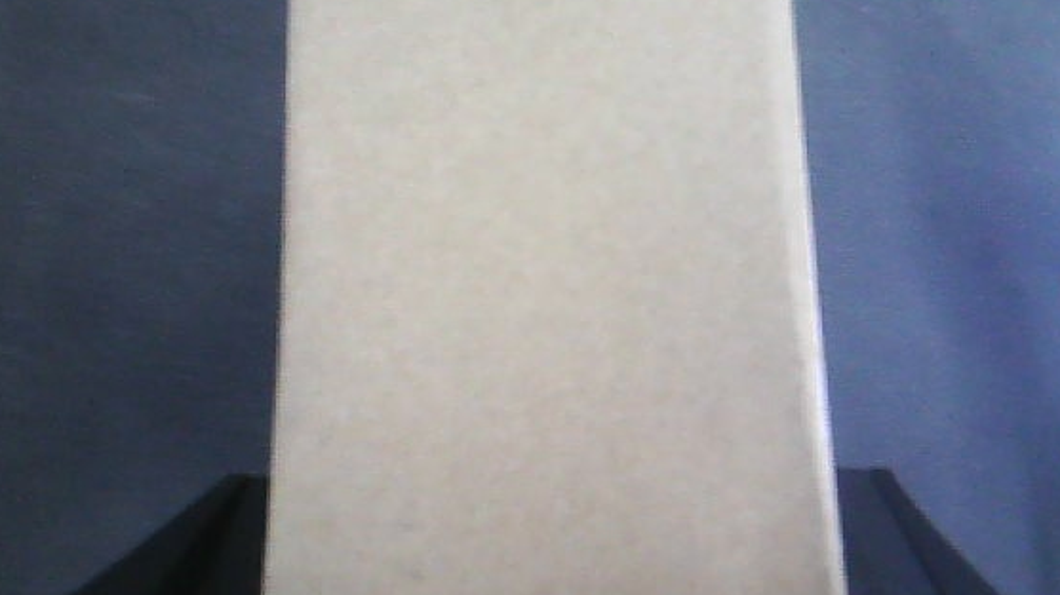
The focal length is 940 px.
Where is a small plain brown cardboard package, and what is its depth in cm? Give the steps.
Position in the image: (554, 544)
Opposite edges: (284, 306), (815, 306)
Apparent size = 815 - 284 = 531 px
Actual size ≈ 4.7 cm
Depth = focal length · actual size / apparent size = 940 · 4.7 / 531 = 8.3 cm
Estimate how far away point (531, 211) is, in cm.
8.6
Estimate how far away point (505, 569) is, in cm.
7.8
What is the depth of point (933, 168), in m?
0.451
